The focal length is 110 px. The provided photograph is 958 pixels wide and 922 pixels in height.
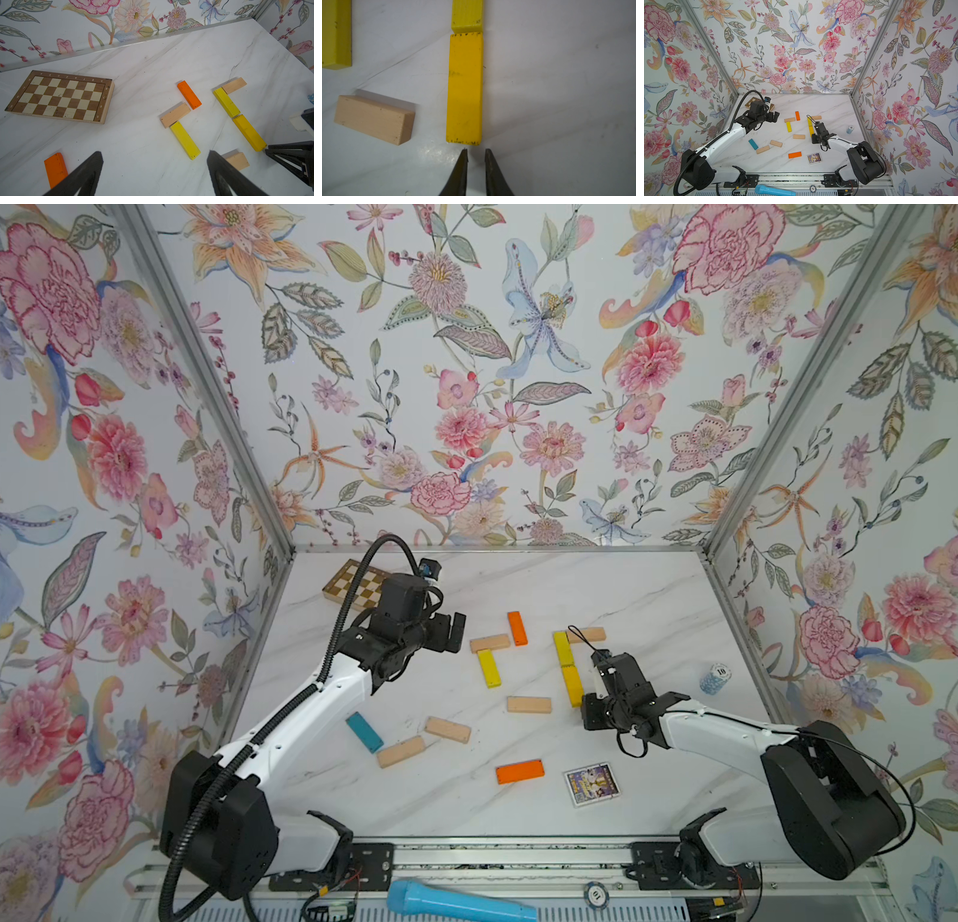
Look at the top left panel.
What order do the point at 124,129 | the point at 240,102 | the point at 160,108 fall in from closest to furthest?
the point at 124,129
the point at 160,108
the point at 240,102

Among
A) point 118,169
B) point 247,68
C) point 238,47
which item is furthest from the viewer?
point 238,47

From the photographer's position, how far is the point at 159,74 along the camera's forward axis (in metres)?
0.380

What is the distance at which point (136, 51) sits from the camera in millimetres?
420

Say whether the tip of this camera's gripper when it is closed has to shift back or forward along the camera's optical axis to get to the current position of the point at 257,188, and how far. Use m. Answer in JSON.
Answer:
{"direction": "back", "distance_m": 0.037}

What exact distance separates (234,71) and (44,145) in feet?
2.003

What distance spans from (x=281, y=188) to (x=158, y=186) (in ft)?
0.965

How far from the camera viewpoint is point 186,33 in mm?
479

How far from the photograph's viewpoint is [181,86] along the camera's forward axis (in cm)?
34.9

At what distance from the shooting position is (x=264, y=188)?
0.260 metres

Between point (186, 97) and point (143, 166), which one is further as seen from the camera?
point (186, 97)

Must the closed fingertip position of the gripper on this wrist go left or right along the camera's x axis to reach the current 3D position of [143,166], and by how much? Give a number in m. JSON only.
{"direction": "left", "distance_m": 0.029}

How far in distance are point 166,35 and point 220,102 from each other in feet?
1.126

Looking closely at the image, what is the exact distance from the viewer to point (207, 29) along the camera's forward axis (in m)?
0.498

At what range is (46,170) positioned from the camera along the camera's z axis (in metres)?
0.240

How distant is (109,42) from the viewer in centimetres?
45.1

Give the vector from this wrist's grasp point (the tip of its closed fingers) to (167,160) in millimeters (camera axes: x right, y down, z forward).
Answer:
(28, 100, 179)

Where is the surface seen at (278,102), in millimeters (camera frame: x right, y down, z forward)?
(398, 24, 356)

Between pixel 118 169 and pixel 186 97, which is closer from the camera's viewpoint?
pixel 118 169

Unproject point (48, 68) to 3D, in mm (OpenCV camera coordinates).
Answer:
(-358, -85, 367)

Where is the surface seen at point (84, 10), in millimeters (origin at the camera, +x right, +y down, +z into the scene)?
(-223, -247, 343)

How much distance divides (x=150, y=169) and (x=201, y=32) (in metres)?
0.521

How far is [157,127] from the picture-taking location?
0.305m

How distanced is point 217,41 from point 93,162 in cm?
55.9

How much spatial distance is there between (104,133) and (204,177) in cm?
26.9

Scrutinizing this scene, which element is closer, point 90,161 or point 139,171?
point 90,161

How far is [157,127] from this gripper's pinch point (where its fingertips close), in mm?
213
